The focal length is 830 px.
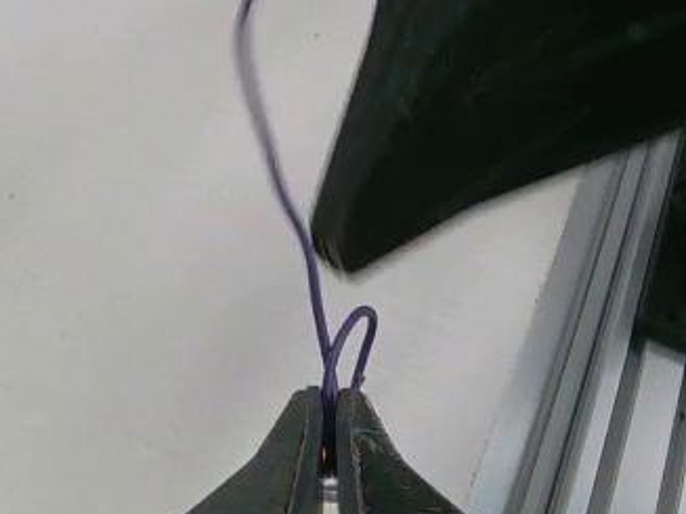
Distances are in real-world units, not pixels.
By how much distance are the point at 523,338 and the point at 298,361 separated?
0.113 meters

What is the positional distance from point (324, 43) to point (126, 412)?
10.66 inches

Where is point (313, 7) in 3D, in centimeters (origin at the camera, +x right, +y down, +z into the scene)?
(-1.9, -15.8, 53.4)

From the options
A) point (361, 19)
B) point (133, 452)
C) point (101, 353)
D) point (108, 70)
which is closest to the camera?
point (133, 452)

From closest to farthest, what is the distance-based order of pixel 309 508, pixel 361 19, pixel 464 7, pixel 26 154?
pixel 309 508
pixel 464 7
pixel 26 154
pixel 361 19

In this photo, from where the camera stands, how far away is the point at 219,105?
18.35 inches

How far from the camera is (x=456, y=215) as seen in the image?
0.159 metres

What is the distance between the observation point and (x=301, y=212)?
1.404ft

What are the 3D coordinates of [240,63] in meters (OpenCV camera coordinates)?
(-0.060, -0.112, 0.490)

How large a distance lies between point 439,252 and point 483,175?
10.82 inches

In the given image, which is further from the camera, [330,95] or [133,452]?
[330,95]

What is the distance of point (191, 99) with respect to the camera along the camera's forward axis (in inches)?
18.36

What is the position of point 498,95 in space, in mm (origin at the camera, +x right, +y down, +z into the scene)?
(27, -28, 146)

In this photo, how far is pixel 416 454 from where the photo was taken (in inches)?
14.05

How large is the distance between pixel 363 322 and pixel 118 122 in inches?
6.85

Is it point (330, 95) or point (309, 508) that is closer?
point (309, 508)

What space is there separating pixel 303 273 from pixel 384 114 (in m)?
0.262

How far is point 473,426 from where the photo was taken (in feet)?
1.212

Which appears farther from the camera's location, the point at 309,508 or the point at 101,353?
the point at 101,353

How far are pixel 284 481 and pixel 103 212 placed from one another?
33.3cm

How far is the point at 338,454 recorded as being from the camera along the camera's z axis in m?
0.110

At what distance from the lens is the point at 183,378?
1.181ft

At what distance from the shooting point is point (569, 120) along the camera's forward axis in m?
0.154
